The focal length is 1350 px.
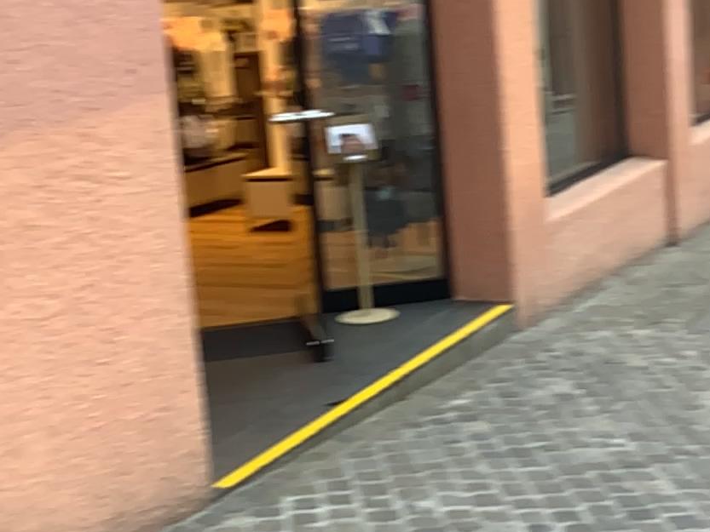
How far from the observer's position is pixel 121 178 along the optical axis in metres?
3.53

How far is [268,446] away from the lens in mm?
4279

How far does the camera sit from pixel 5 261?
3146mm

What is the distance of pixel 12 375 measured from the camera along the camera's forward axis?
317 cm

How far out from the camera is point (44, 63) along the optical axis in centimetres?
325

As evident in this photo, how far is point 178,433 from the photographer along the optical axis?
147 inches

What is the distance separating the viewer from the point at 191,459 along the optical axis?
379cm
